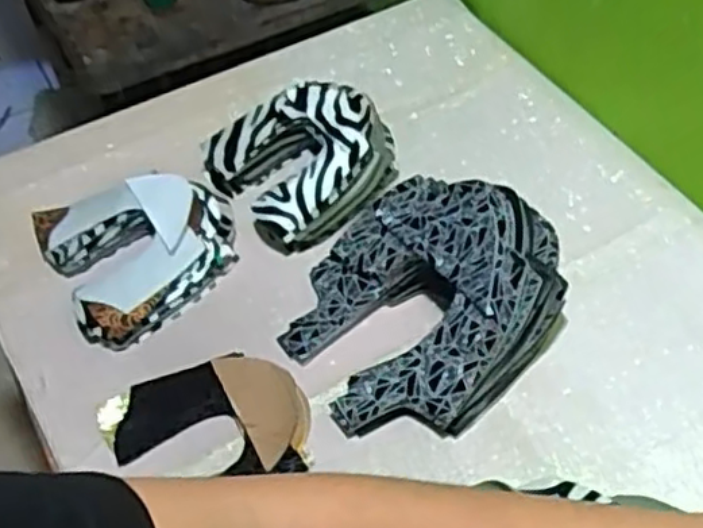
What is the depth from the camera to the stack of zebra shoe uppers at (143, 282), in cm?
76.8
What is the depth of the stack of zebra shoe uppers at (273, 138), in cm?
81.1
